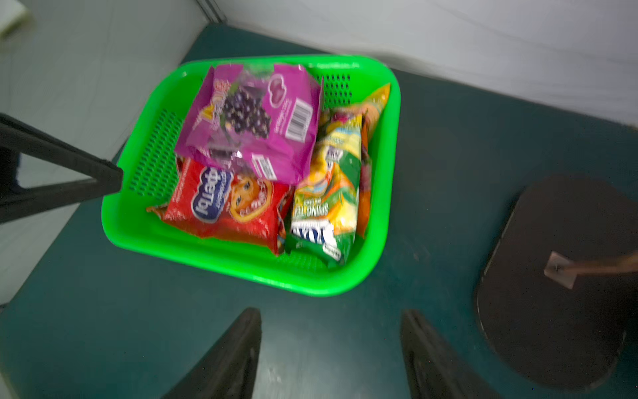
**Question:** What direction, left or right, puts the gripper in line with the red bag at x=224, y=210? Tell me briefly.
**Answer:** Going by the photo, left.

**Question:** Follow the gripper's pointing line: does it get within 4.3 cm of the green bag at x=328, y=194? True or false?
**Answer:** true

**Question:** What forward advance puts the fingertips level with the green bag at x=328, y=194, in centimeters? Tell me briefly.
**Answer:** About 16.0 cm along the axis.

**Question:** Is the red bag at x=224, y=210 still farther away than 49 cm along the line the tool tip is pointing? True or false?
**Answer:** false

